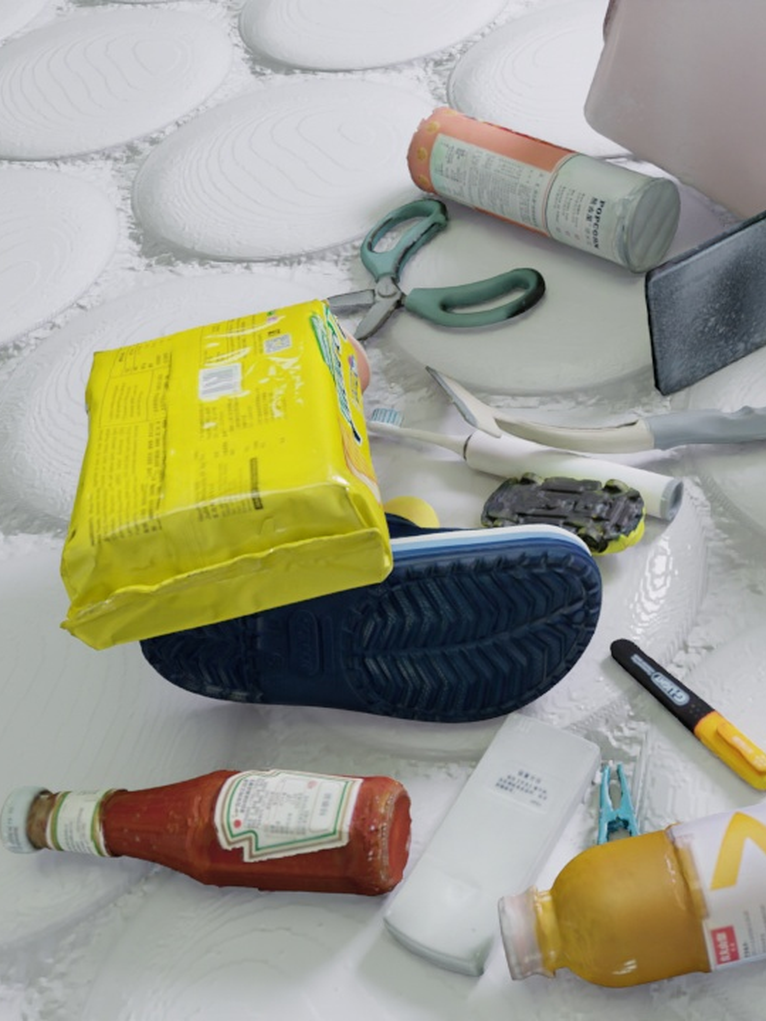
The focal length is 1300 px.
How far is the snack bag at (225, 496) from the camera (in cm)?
70.0
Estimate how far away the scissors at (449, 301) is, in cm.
97.3
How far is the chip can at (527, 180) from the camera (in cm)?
99.0
